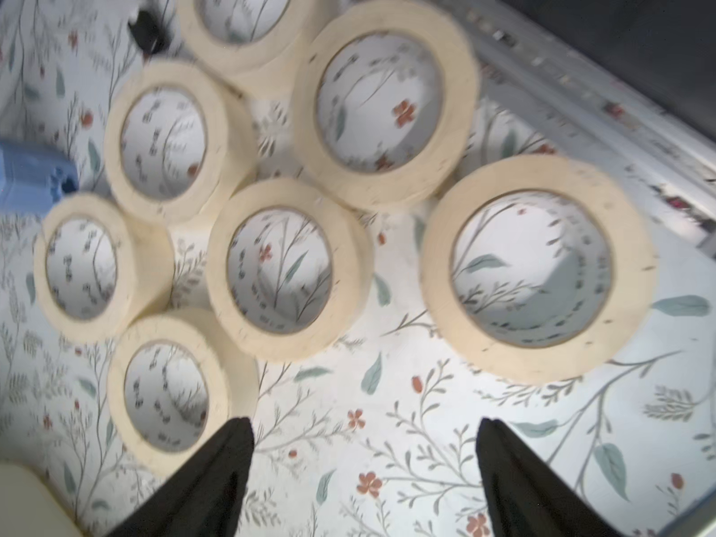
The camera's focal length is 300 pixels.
Operator: When you look at this picture and think about how far things are from the camera, which would you say is nearer, point (x=61, y=180) or point (x=643, y=339)? Reply in plain English.
Robot: That would be point (x=643, y=339).
Operator: Determine whether point (x=448, y=47) or point (x=234, y=218) is closer to the camera. Reply in plain English.
Robot: Point (x=448, y=47) is nearer the lens.
Operator: How far away from the viewer does point (x=564, y=27) sit? Reply in plain English.
Robot: 205 mm or so.
Operator: Which one is deeper in the image, point (x=189, y=264) or point (x=712, y=223)? Reply in plain English.
Robot: Probably point (x=189, y=264).
Operator: Between point (x=564, y=27) and point (x=189, y=264), what's the distance? Reply in plain English.
Robot: It comes to 339 mm.
